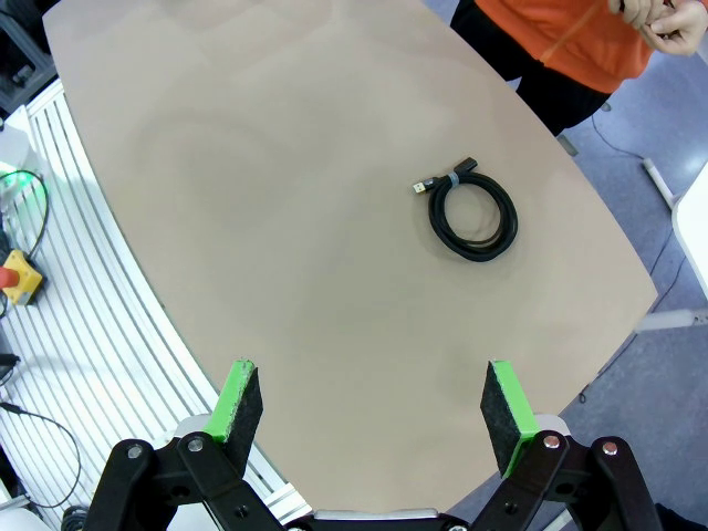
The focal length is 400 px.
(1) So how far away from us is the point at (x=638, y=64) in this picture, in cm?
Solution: That's 47.8 cm.
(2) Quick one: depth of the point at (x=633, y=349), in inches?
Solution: 54.8 in, roughly.
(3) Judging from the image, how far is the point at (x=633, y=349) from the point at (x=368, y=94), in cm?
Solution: My estimate is 153.8 cm.
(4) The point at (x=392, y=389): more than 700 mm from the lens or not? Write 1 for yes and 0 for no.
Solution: 0
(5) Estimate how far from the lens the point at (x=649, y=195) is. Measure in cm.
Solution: Around 152.8 cm.
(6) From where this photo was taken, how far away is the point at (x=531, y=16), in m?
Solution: Approximately 0.512 m.
